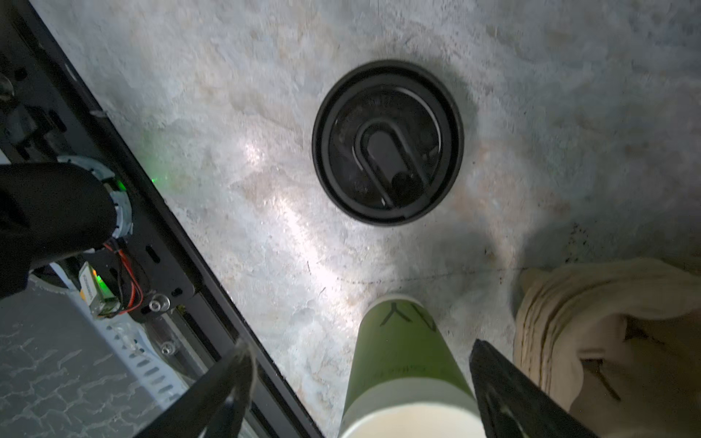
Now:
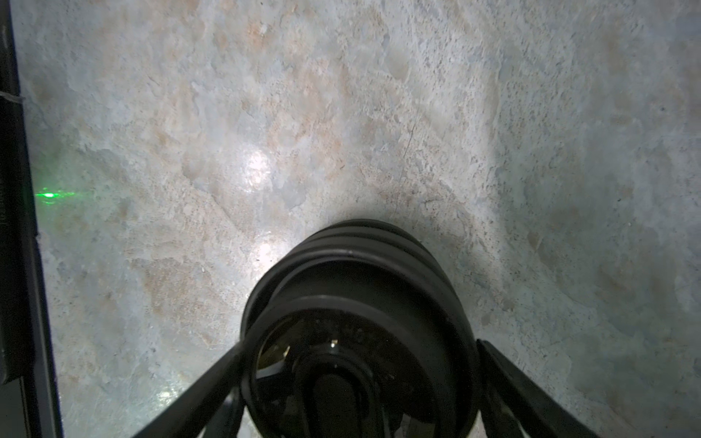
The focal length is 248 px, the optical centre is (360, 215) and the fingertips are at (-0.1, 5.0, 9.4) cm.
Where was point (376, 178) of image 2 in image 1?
[365, 42]
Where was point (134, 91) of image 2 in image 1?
[175, 66]
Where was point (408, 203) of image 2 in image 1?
[394, 49]
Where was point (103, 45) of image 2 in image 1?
[137, 43]
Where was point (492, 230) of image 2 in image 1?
[459, 39]
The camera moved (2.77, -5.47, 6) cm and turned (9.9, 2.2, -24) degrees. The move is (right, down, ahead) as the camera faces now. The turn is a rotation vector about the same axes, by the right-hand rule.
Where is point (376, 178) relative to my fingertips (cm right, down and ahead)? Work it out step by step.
In image 1: (365, 42)
Lens distortion: small, but non-square pixels can throw off triangulation
Depth ≈ 13.0 cm
Right of the camera ≈ 0.9 cm
Down from the camera ≈ -1.8 cm
Offset = (right, down, depth) - fingertips = (0.9, -1.8, 13.0) - (-0.1, 5.0, 9.4) = (1.0, -6.8, 3.6) cm
If I closed now, would that point be between the fingertips? no
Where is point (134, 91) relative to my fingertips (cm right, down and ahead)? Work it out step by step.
In image 1: (175, 66)
Lens distortion: small
With the camera's turn undone = (175, 66) rotated by (-9.9, -2.2, 24) degrees = (243, 59)
Disparity in x = 243 - 134 = 109 px
Pixels from centre = 243 - 360 = -117 px
Depth = (focal length * move right - pixels from centre * move ahead) / disparity = (248 * 2.77 - (-117) * 6) / 109 = (686.96 - (-702)) / 109 = 1388.96 / 109 = 12.7 cm
Right of the camera ≈ -11.6 cm
Down from the camera ≈ -6.0 cm
Offset = (right, down, depth) - fingertips = (-11.6, -6.0, 12.7) - (-0.1, 5.0, 9.4) = (-11.5, -11.0, 3.3) cm
If I closed now, would that point be between the fingertips? no
